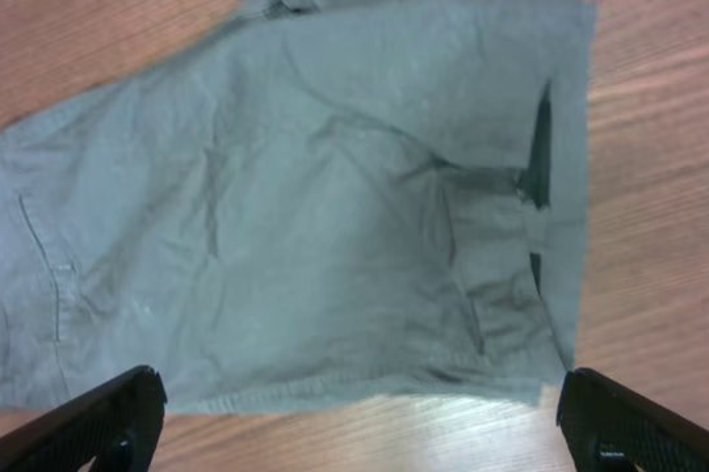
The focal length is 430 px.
side offset from the gripper to the grey fabric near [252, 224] = 86 millimeters to the left
forward end effector travel left to the grey fabric = 234 millimeters
